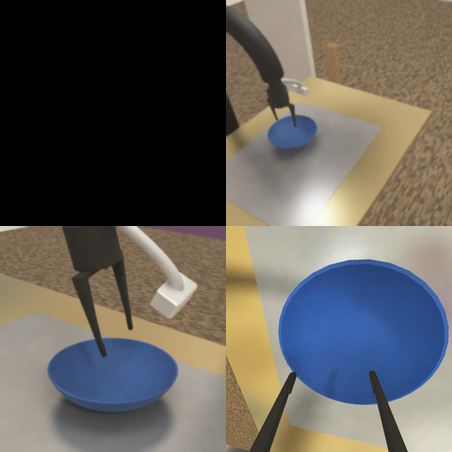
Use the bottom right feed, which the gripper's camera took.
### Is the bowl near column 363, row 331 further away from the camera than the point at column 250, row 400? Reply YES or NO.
NO

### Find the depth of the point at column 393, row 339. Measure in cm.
14.9

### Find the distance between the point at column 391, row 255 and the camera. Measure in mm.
114

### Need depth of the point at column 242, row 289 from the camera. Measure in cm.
15.8

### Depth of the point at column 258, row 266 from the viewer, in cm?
13.8

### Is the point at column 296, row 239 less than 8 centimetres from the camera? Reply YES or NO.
NO

